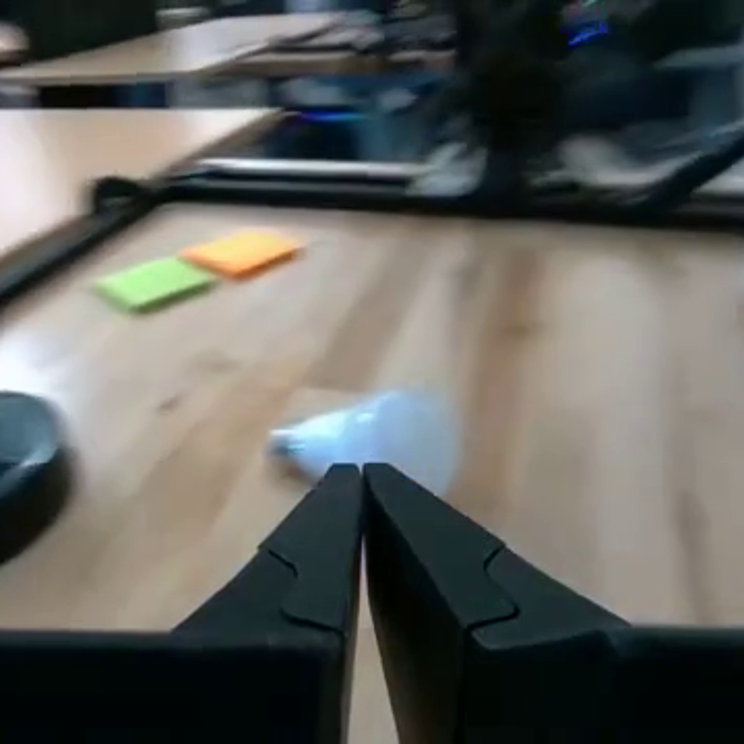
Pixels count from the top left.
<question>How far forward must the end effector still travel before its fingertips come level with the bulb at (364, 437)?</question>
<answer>22.7 centimeters</answer>
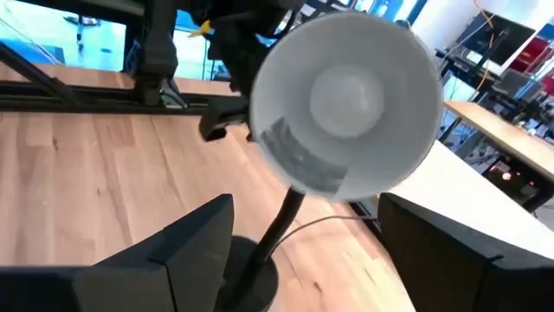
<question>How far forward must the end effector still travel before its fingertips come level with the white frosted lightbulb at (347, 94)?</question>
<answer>13.1 centimeters</answer>
